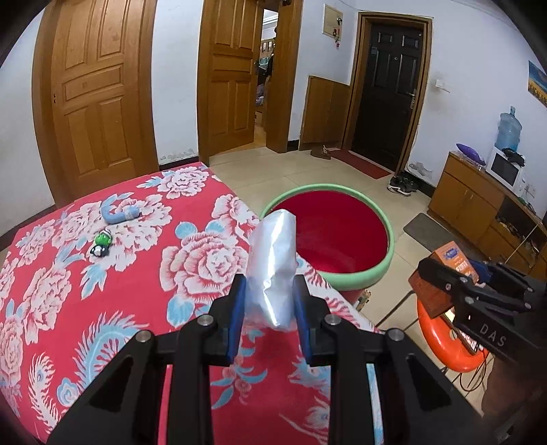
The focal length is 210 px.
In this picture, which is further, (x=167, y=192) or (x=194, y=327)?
(x=167, y=192)

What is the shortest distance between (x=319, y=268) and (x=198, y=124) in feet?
4.86

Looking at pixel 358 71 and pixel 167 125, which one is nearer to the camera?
pixel 167 125

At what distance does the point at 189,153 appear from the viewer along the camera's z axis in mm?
1561

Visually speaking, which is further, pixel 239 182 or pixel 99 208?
pixel 239 182

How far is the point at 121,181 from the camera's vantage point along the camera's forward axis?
56.85 inches

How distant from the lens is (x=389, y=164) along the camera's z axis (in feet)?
7.07

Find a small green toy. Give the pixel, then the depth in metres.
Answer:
(102, 243), 0.218 metres

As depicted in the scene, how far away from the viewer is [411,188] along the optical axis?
1.70 m

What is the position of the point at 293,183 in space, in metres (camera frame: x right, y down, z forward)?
(0.174, -0.328, 1.605)

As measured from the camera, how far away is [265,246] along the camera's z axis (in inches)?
4.57

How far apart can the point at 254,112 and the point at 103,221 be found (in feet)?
7.45

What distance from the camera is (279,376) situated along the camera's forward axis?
141 mm

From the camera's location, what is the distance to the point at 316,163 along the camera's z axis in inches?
78.74

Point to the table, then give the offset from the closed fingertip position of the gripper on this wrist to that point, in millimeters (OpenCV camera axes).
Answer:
(143,284), offset (-141, 30, 66)

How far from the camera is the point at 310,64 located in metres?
1.64

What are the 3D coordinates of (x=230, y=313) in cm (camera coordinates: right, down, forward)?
(-1.6, 3.5, 7.8)

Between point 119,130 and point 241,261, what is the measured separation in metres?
1.72

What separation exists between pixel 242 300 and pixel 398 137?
2.58 meters
